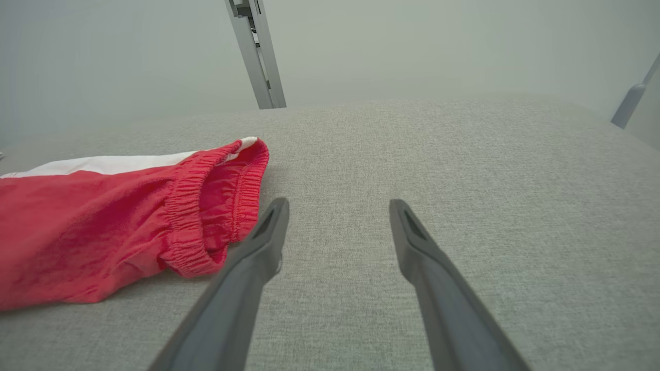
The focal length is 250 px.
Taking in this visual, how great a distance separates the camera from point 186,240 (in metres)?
0.155

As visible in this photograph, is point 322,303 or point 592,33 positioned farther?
point 592,33

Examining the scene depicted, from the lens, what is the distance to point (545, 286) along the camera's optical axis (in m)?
0.146

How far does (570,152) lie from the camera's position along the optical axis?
0.235 metres

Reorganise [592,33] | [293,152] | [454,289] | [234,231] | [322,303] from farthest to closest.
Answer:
1. [592,33]
2. [293,152]
3. [234,231]
4. [322,303]
5. [454,289]

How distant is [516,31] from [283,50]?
533 millimetres

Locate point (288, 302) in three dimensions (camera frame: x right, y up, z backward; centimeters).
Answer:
(-2.6, -7.2, -15.5)

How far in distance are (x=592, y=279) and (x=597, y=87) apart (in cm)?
77.3

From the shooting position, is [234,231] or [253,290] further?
[234,231]

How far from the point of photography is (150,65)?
2.091 ft

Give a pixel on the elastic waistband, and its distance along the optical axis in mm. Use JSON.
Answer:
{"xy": [206, 206], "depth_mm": 179}

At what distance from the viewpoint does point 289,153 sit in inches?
10.71

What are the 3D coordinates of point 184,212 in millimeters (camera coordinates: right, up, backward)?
(-91, -18, -158)

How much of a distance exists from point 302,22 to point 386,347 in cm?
63.0

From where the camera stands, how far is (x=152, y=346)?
0.145 metres

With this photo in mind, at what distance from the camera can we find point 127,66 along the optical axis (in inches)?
25.22

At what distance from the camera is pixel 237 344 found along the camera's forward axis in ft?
0.200

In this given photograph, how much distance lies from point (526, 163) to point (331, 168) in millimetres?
177
